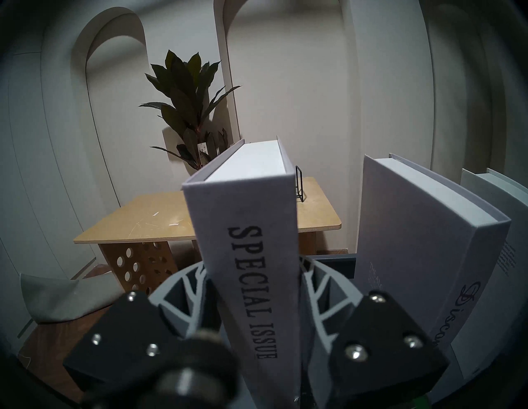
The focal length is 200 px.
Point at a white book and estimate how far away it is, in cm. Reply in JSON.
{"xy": [241, 196], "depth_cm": 8.0}
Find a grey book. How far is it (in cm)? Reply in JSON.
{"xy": [431, 239], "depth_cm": 10.4}
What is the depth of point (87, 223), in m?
1.733
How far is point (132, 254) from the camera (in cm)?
112.2
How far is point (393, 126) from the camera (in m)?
1.132
